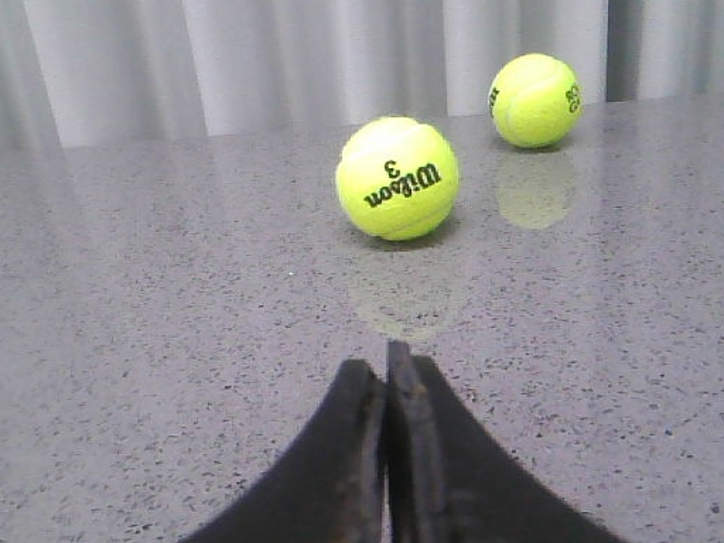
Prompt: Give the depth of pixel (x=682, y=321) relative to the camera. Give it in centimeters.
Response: 28.4 centimeters

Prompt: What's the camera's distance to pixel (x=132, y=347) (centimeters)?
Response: 32.1 centimeters

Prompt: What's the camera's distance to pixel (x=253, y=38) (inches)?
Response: 25.4 inches

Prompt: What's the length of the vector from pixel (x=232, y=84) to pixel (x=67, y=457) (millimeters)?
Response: 471 millimeters

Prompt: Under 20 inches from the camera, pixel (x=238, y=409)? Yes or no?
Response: yes

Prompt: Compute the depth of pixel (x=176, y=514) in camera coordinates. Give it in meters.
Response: 0.222 meters

